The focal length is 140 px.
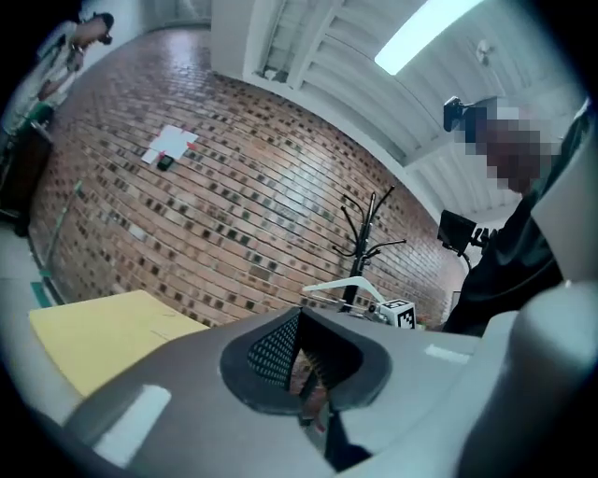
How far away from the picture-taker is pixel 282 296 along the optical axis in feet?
2.420

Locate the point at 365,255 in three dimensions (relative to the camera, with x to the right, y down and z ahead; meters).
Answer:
(0.302, 0.074, 0.595)

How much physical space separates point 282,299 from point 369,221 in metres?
0.617

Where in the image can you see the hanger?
(341,284)

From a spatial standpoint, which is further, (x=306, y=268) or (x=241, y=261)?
(x=306, y=268)

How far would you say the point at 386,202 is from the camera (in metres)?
1.114

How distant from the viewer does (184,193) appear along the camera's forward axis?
24.77 inches

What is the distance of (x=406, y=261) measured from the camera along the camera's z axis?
1.114 meters

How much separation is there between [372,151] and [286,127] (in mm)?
871

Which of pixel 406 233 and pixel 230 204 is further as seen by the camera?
pixel 406 233

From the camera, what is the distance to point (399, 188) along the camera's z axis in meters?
1.231

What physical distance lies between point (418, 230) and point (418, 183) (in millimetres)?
699

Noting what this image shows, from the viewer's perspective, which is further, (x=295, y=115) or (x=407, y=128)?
(x=407, y=128)

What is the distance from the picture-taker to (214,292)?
24.80 inches

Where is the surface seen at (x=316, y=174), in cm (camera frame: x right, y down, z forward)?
(12.2, -44.2, 90.8)

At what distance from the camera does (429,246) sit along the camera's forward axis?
1.305m

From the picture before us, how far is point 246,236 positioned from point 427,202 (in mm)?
2151

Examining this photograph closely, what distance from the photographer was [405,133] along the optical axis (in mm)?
1126
